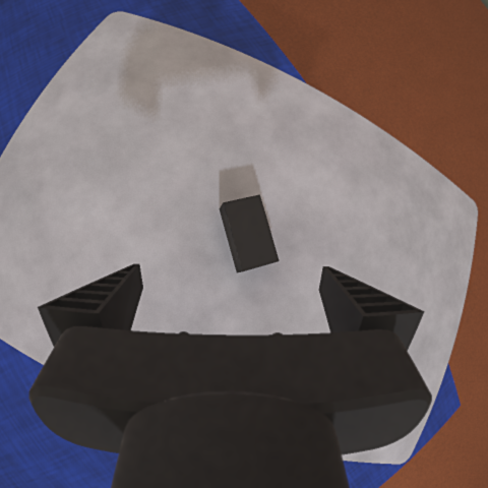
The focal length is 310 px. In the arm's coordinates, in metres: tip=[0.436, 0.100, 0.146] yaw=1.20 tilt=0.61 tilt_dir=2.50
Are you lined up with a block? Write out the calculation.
Block: at (248, 233)
Going straight down, the gripper lands at: (208, 280)
Gap right in the image ≈ 0.033 m
Gap up in the image ≈ 0.043 m
Image right, in the arm's axes = (cos(yaw), sin(yaw)) = (cos(1.20), sin(1.20)) = (0.362, 0.932)
Image up, in the arm's axes = (-sin(yaw), cos(yaw)) = (-0.932, 0.362)
Move = gap right × image right + gap up × image up = 0.033 × (0.362, 0.932) + 0.043 × (-0.932, 0.362) = (-0.028, 0.046) m
Target = tip + move = (0.436, 0.100) + (-0.028, 0.046) = (0.408, 0.146) m
Distance to move = √((-0.028)² + 0.046²) = 0.054 m
Lined up (within 0.02 m)? 0.054 ≥ 0.02, so no
